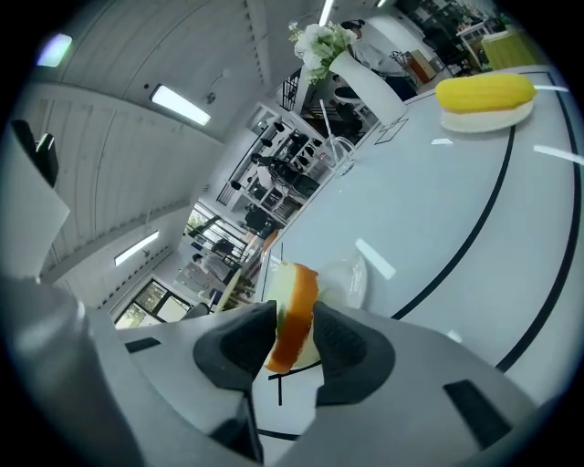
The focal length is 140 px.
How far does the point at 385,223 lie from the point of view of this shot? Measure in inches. 6.0 inches
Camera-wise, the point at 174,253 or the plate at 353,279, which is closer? the plate at 353,279
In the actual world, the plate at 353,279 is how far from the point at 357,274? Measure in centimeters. 0.8 centimeters
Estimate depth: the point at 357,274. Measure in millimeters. 148 millimeters
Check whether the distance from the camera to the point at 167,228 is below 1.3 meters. nope
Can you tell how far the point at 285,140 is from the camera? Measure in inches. 100.7 inches
